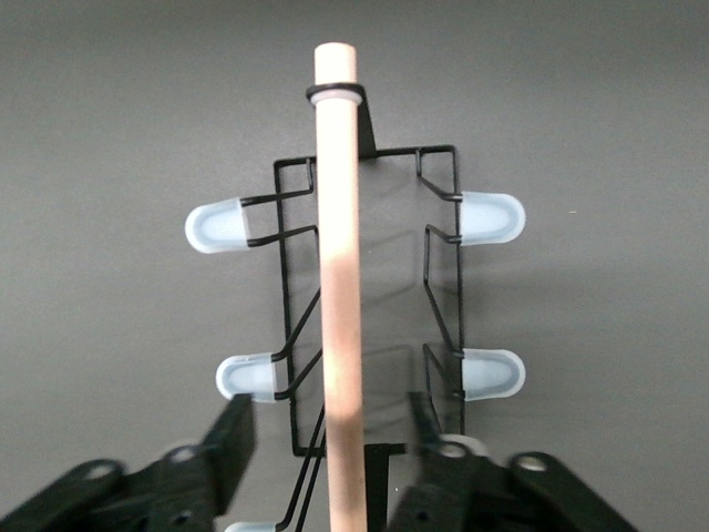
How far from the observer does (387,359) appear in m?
0.327

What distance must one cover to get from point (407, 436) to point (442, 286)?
0.394 feet

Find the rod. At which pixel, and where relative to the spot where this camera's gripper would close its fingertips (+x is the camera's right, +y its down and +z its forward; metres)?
[338, 278], offset (0.004, -0.060, -0.017)

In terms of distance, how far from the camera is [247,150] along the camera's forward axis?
0.319 meters

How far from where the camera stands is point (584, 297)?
1.025 feet

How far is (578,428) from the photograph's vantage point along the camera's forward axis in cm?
32.3

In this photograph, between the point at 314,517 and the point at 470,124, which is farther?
the point at 314,517

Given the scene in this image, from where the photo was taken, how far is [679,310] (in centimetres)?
30.9

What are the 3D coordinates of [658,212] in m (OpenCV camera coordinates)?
(0.214, -0.042, 0.303)

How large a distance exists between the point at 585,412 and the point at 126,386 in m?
0.359

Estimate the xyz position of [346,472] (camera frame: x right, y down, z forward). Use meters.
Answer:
(-0.004, 0.073, 0.155)

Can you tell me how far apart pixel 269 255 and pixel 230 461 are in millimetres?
208

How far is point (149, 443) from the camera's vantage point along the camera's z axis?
0.349 m

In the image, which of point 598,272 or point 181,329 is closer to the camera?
point 598,272

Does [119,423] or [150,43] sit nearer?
[150,43]

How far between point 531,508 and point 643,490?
1.012 ft

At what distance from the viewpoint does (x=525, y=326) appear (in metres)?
0.318

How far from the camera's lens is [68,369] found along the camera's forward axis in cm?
34.7
